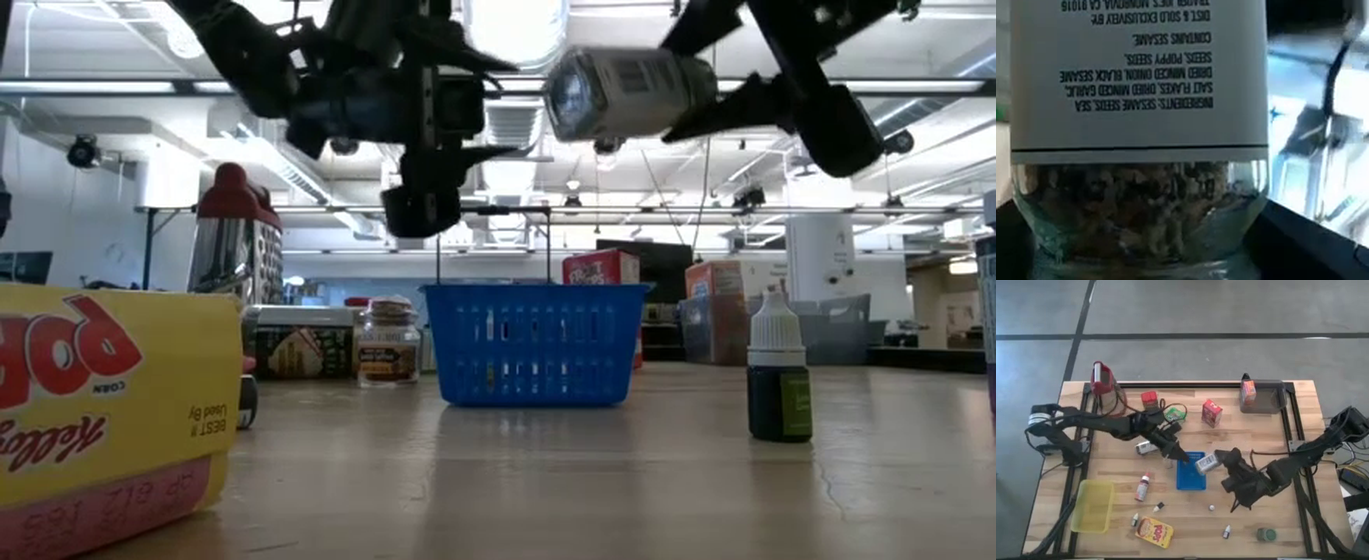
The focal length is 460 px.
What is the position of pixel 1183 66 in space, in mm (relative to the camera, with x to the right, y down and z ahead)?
(0, -11, 70)

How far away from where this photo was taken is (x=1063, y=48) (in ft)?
0.23

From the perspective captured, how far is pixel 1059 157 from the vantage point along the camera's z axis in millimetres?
69

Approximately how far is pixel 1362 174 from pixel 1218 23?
3676 mm

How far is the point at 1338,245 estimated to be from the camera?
0.08 meters

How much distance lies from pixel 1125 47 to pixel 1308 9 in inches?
7.44

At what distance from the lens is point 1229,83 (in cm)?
7.1

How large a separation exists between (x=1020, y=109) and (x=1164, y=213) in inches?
1.08

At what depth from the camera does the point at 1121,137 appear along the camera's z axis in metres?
0.07

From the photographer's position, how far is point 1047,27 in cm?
6.8

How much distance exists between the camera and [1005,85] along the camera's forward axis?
35.2 cm

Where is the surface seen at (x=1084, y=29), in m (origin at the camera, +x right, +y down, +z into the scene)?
(-0.015, -0.017, 0.069)

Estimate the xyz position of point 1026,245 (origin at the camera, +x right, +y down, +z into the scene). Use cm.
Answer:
(-2.9, 1.9, 8.2)

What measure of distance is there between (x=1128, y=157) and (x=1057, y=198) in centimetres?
1.3

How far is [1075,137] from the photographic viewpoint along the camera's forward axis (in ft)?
0.23

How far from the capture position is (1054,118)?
69 mm

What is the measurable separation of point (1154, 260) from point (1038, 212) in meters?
0.02

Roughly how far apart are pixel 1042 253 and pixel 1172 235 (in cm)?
2.4
